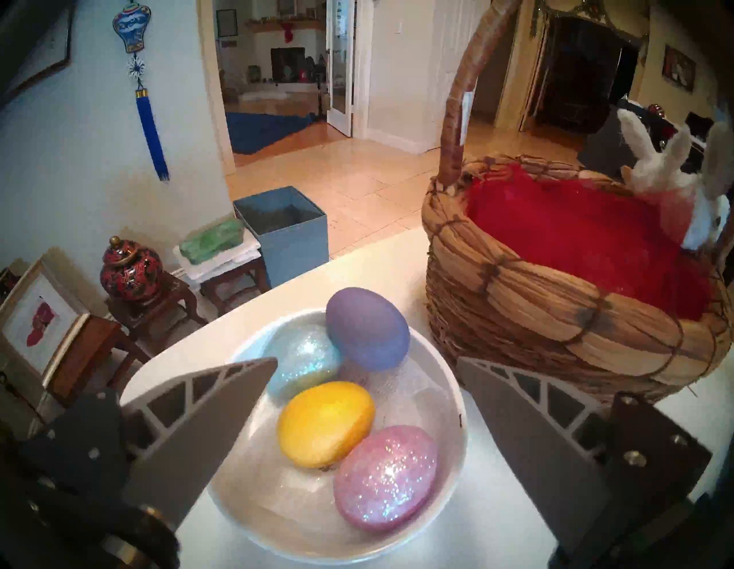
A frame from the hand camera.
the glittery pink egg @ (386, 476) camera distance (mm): 116
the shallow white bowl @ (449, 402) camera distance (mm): 148
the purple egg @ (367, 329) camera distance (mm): 145
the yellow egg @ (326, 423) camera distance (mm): 133
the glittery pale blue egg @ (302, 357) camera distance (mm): 157
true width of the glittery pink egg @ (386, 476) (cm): 5.5
